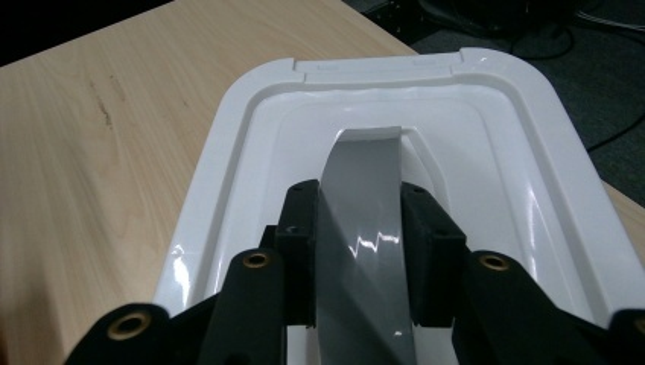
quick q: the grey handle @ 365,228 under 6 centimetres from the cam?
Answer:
No.
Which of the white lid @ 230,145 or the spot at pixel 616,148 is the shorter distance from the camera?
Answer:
The white lid @ 230,145.
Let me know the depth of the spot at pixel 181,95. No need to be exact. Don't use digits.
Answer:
Thirty-eight centimetres.
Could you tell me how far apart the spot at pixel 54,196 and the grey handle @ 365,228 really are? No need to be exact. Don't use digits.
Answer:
Thirty-five centimetres.
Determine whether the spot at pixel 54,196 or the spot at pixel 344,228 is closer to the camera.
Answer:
The spot at pixel 344,228.
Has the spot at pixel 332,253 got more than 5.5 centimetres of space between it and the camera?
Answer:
Yes.
